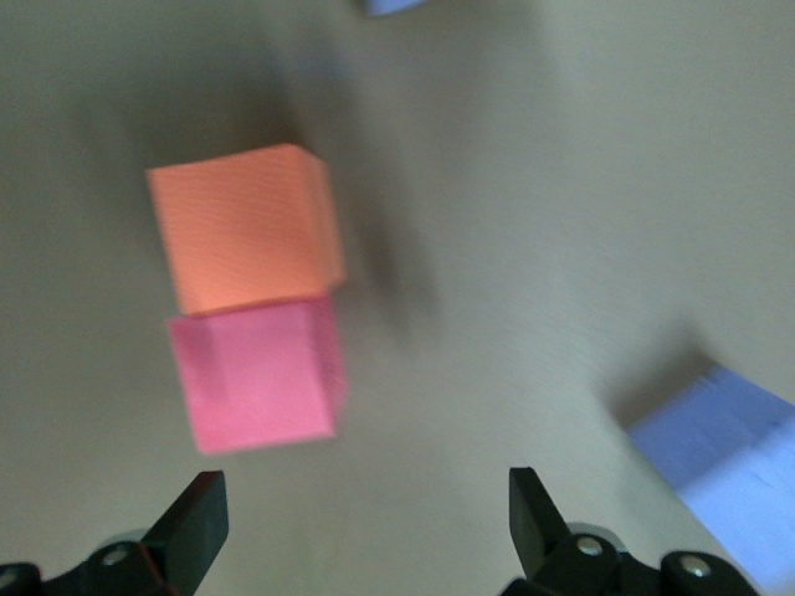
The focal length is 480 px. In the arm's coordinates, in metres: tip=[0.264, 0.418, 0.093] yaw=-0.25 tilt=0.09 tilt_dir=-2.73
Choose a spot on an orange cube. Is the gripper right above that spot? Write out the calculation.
Orange cube: pixel (242, 227)
Where the gripper would land: (390, 380)
Offset right in the image ≈ -0.051 m
Offset up in the image ≈ 0.084 m
Image right, in the arm's axes = (cos(yaw), sin(yaw)) = (cos(-0.25), sin(-0.25)) = (0.969, -0.247)
Image up, in the arm's axes = (-sin(yaw), cos(yaw)) = (0.247, 0.969)
Move = offset right * image right + offset up * image up = -0.051 * (0.969, -0.247) + 0.084 * (0.247, 0.969) = (-0.029, 0.094) m
Target = tip + move = (0.264, 0.418) + (-0.029, 0.094) = (0.235, 0.512) m
Length of the move = sqrt((-0.029)^2 + 0.094^2) = 0.098 m
Lined up (within 0.02 m)? 0.098 >= 0.02, so no
